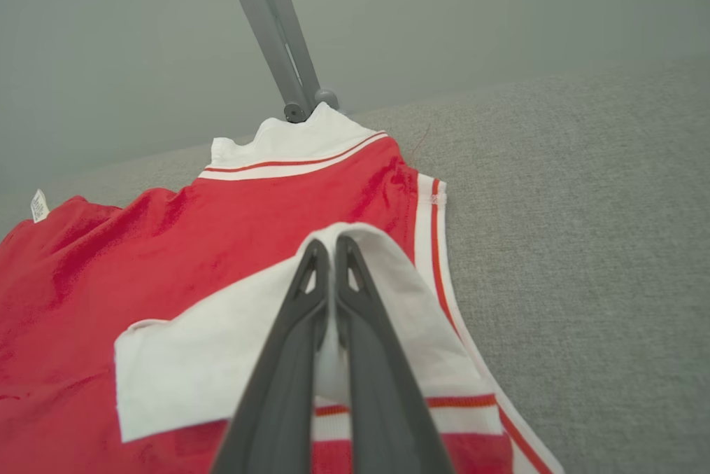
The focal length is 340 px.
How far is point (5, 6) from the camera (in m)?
0.49
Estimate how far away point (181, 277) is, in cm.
22.2
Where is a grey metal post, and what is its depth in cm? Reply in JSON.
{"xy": [282, 47], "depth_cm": 51.3}
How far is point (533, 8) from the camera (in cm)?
44.3
